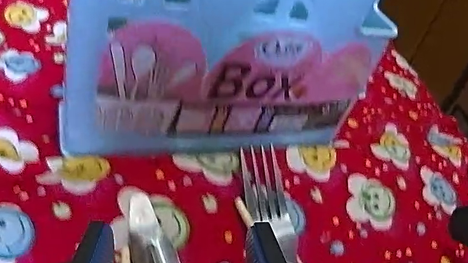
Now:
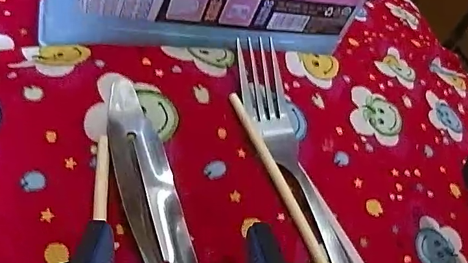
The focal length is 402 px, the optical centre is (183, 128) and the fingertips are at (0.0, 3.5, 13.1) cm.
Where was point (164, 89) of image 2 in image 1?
[177, 200]
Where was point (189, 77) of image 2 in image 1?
[198, 187]
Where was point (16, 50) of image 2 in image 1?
[41, 160]
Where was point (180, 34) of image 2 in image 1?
[190, 143]
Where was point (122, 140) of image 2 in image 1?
[141, 251]
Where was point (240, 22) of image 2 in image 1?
[243, 129]
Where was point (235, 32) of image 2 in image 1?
[240, 137]
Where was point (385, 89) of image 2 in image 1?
[380, 173]
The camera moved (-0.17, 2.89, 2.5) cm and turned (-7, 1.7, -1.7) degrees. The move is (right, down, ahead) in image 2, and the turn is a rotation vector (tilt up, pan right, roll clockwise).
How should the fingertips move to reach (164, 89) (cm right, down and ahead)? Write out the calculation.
Same point in image 1: (177, 200)
Lens distortion: small
With the camera's turn undone = (177, 200) rotated by (7, -1.7, 1.7) degrees = (164, 150)
Shift in y = 150 - 89 = 61 px
Pixels from centre = 150 - 128 = 22 px
Depth = (focal length * move down - pixels from centre * move ahead) / shift = (402 * 2.89 - 22 * 2.5) / 61 = (1161.78 - 55) / 61 = 1106.78 / 61 = 18.1 cm
Right of the camera = (x - centre x) * depth / focal length = (164 - 183) * 18.1 / 402 = -0.9 cm
Down from the camera = (y - centre y) * depth / focal length = (89 - 128) * 18.1 / 402 = -1.8 cm
From the fingertips = (right, down, depth) - fingertips = (-0.9, -1.8, 18.1) - (0.0, 3.5, 13.1) = (-0.9, -5.3, 5.0) cm
Between the fingers? no
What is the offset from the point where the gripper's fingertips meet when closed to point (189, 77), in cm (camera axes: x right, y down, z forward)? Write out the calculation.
Same point in image 1: (198, 187)
Lens distortion: small
With the camera's turn undone = (198, 187) rotated by (7, -1.7, 1.7) degrees = (185, 138)
Shift in y = 138 - 77 = 61 px
Pixels from centre = 138 - 128 = 10 px
Depth = (focal length * move down - pixels from centre * move ahead) / shift = (402 * 2.89 - 10 * 2.5) / 61 = (1161.78 - 25) / 61 = 1136.78 / 61 = 18.6 cm
Right of the camera = (x - centre x) * depth / focal length = (189 - 183) * 18.6 / 402 = 0.3 cm
Down from the camera = (y - centre y) * depth / focal length = (77 - 128) * 18.6 / 402 = -2.4 cm
From the fingertips = (right, down, depth) - fingertips = (0.3, -2.4, 18.6) - (0.0, 3.5, 13.1) = (0.3, -5.9, 5.5) cm
Between the fingers? no
